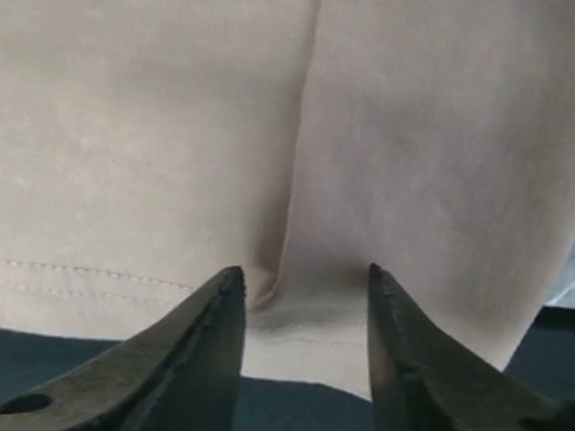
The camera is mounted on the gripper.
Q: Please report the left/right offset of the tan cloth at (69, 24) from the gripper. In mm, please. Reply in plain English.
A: To be in line with the tan cloth at (69, 24), the fingertips should slide 43mm to the left.
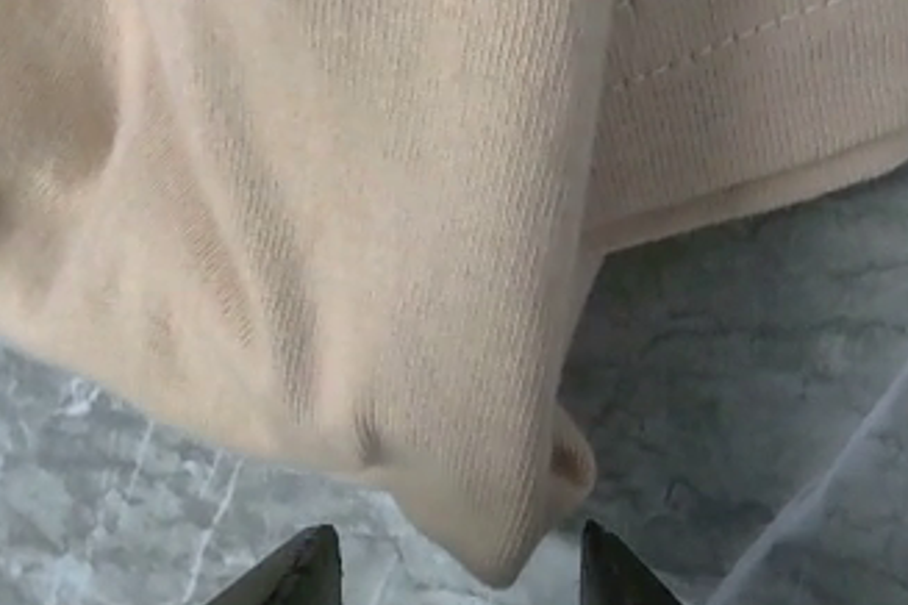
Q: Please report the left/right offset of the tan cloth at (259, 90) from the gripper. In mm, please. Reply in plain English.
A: To be in line with the tan cloth at (259, 90), the fingertips should slide 18mm to the left.
